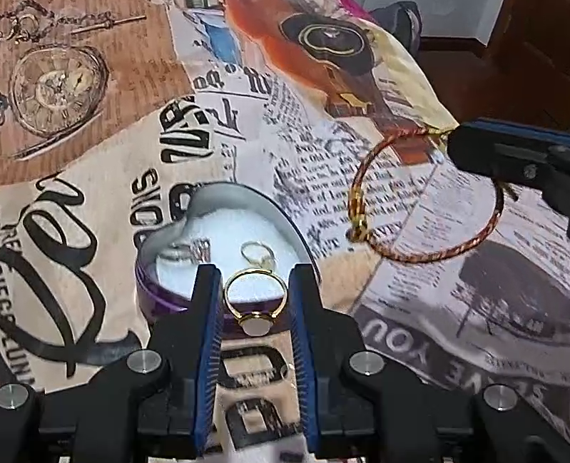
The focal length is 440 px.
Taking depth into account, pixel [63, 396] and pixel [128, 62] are 47.6 centimeters apart.
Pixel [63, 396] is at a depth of 7.0 centimeters.
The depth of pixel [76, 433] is 6.1 centimeters.
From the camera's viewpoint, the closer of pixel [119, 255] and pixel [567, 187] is pixel [567, 187].
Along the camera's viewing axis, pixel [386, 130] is 39.8 centimeters out.
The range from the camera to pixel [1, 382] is 20.2 centimeters.
